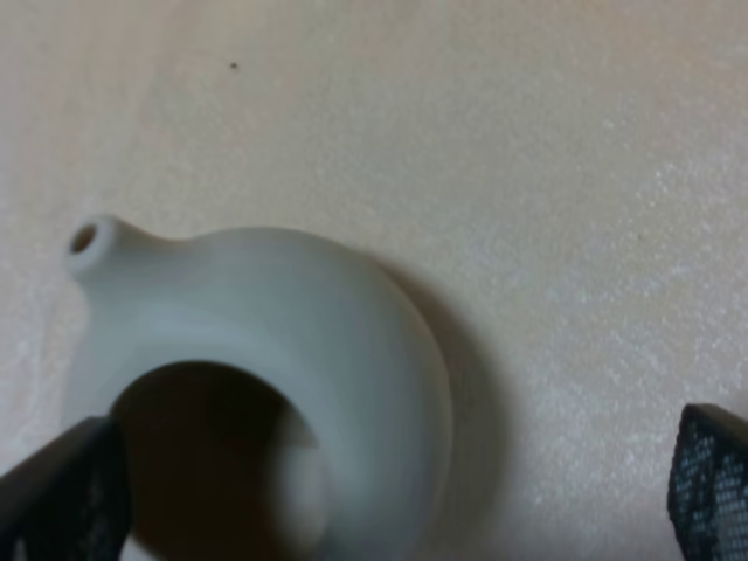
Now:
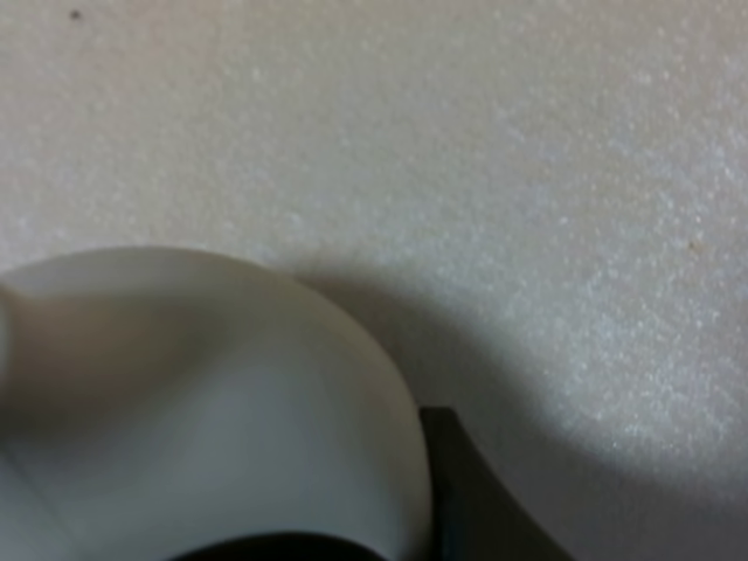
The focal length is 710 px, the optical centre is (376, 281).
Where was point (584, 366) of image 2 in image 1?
[566, 323]
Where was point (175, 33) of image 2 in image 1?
[299, 82]
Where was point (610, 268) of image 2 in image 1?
[585, 252]
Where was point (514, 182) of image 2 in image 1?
[522, 190]
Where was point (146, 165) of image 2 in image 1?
[268, 169]
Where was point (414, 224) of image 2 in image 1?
[451, 217]
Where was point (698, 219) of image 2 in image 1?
[644, 219]
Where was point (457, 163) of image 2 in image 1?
[483, 175]
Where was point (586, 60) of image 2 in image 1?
[571, 111]
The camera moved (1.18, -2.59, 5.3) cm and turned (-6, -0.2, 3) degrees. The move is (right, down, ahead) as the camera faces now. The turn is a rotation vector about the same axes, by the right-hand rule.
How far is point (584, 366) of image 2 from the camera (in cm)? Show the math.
Match in image 1: (566, 323)
Lens distortion: small
Corrected for the turn = (566, 323) rotated by (6, 0.2, -3) degrees = (569, 239)
Disparity in y = 239 - 366 = -127 px
Pixels from centre = 239 - 281 = -42 px
Depth = (focal length * move down - pixels from centre * move ahead) / disparity = (710 * (-2.59) - (-42) * 5.3) / (-127) = (-1838.9 - (-222.6)) / (-127) = -1616.3 / (-127) = 12.7 cm
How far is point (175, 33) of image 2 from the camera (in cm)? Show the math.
Match in image 1: (299, 82)
Lens distortion: small
Corrected for the turn = (299, 82) rotated by (6, 0.2, -3) degrees = (286, 4)
Disparity in x = 286 - 175 = 111 px
Pixels from centre = 286 - 376 = -90 px
Depth = (focal length * move right - pixels from centre * move ahead) / disparity = (710 * 1.18 - (-90) * 5.3) / 111 = (837.8 - (-477)) / 111 = 1314.8 / 111 = 11.8 cm
